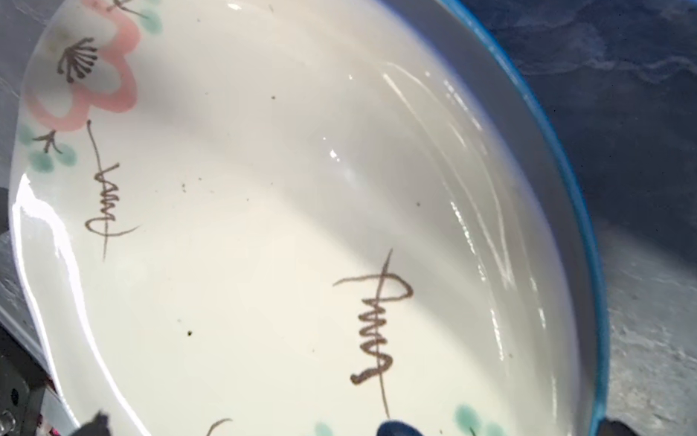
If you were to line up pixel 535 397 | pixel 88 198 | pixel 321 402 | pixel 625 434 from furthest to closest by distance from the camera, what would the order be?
pixel 88 198 > pixel 321 402 > pixel 535 397 > pixel 625 434

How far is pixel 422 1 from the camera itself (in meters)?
0.106

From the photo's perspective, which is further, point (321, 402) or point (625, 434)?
point (321, 402)

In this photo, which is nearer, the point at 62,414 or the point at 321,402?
the point at 321,402

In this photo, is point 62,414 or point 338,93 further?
point 62,414

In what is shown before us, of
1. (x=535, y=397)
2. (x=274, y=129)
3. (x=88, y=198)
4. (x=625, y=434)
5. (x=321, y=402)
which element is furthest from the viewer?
(x=88, y=198)

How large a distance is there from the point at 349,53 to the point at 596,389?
0.298 ft

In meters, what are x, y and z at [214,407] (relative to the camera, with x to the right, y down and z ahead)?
(-0.048, 0.062, 0.188)

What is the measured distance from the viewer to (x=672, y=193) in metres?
0.129

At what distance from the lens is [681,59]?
0.120 meters

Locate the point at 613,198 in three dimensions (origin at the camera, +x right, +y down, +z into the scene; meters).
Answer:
(0.072, -0.006, 0.136)

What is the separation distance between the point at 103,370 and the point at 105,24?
12.7 centimetres

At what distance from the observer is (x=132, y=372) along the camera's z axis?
0.201 metres

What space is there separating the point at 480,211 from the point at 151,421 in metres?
0.156

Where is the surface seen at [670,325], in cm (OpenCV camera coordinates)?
(8.7, 2.6, 13.8)

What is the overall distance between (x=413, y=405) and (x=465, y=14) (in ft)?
0.317

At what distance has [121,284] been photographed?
0.194m

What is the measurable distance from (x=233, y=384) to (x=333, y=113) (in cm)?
10.1

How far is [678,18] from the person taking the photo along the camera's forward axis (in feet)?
0.388

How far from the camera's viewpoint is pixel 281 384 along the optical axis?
169 mm

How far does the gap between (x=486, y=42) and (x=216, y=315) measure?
0.404ft

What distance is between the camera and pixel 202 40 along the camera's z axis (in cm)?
14.0

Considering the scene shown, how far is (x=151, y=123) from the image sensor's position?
0.163 metres
